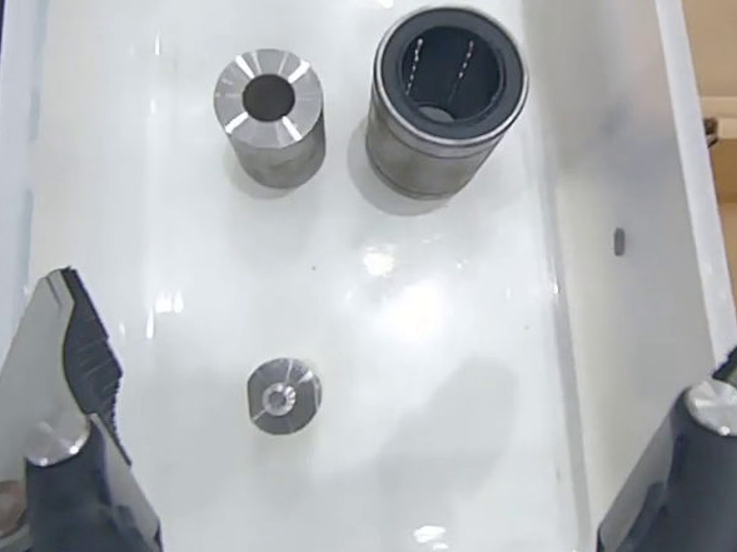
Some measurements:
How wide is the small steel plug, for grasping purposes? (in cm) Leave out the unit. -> 2.4
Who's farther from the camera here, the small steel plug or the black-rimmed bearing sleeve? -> black-rimmed bearing sleeve
